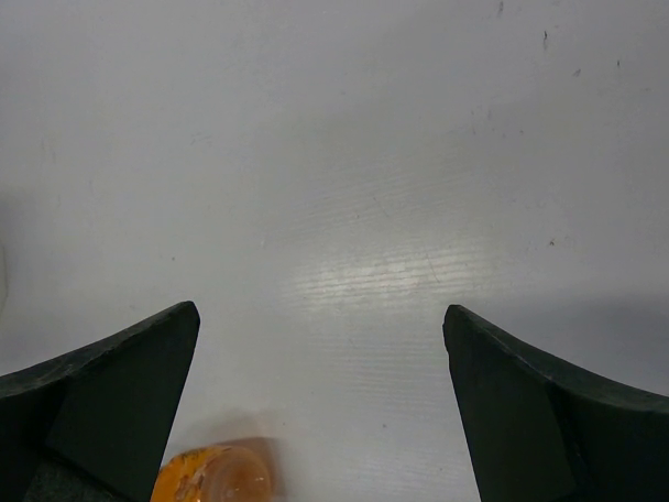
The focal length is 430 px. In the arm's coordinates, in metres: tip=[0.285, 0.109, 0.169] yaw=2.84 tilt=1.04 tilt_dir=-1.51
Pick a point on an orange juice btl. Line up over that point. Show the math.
Orange juice btl: pixel (217, 484)
Where the gripper would land: (448, 303)
Gap right in the image: about -0.148 m
Gap up in the image: about -0.128 m
Image right, in the arm's axes = (cos(yaw), sin(yaw)) = (cos(2.84), sin(2.84)) = (-0.955, 0.297)
Image up, in the arm's axes = (-sin(yaw), cos(yaw)) = (-0.297, -0.955)
Move = gap right * image right + gap up * image up = -0.148 * (-0.955, 0.297) + (-0.128) * (-0.297, -0.955) = (0.179, 0.078) m
Goal = tip + move = (0.285, 0.109) + (0.179, 0.078) = (0.464, 0.187) m
Length of the move = sqrt(0.179^2 + 0.078^2) = 0.195 m
Lined up before the move (within 0.02 m)? 0.195 >= 0.02, so no
